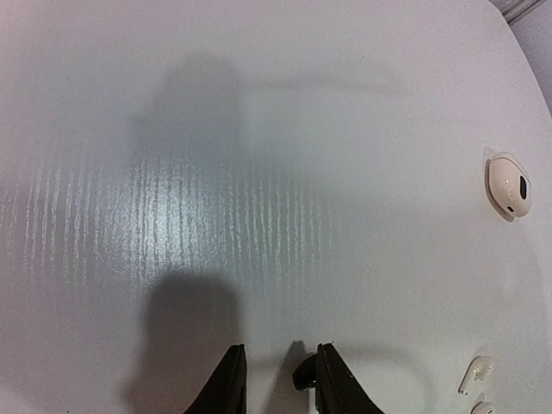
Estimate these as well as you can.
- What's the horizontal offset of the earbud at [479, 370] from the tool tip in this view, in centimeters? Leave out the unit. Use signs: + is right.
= +13.3
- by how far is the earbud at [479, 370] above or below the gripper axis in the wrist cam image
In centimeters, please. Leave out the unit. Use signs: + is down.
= +7.2
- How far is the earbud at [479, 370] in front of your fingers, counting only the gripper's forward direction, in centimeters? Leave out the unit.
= 2.0
